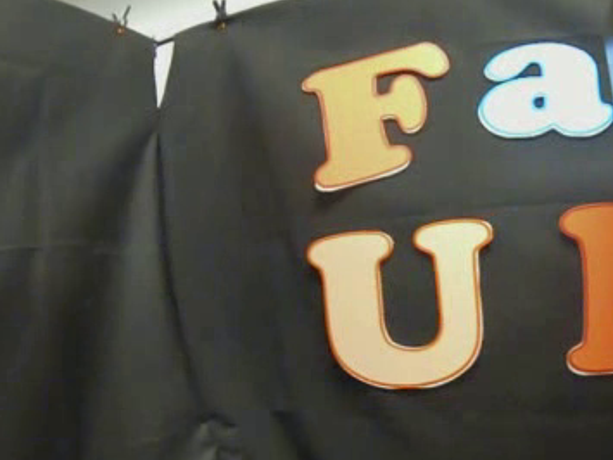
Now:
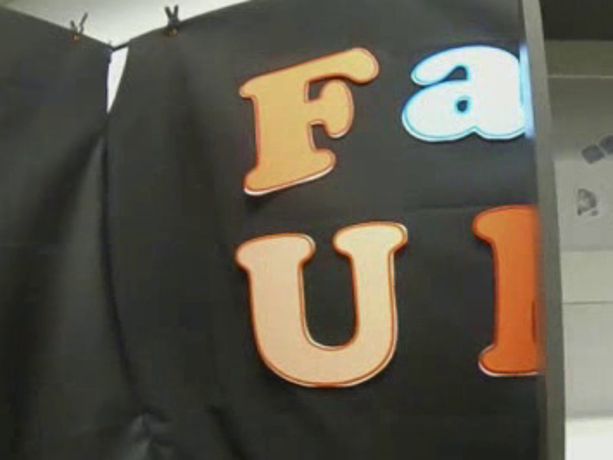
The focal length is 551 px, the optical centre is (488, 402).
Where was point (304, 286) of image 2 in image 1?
[382, 285]
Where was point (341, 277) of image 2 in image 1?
[422, 276]
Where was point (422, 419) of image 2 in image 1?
[507, 419]
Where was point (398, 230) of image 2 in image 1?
[482, 228]
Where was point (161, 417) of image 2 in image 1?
[227, 423]
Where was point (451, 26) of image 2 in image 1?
[519, 23]
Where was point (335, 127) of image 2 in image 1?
[409, 122]
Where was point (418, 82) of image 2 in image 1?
[491, 78]
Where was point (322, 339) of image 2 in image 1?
[402, 340]
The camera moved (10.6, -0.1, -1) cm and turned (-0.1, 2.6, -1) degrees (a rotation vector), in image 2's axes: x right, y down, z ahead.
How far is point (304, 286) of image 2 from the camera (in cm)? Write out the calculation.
Same point in image 1: (382, 285)
Lens distortion: too large to triangulate
Depth ≈ 91.8 cm
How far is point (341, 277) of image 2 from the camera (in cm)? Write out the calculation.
Same point in image 1: (422, 276)
Lens distortion: too large to triangulate
Depth ≈ 91.0 cm
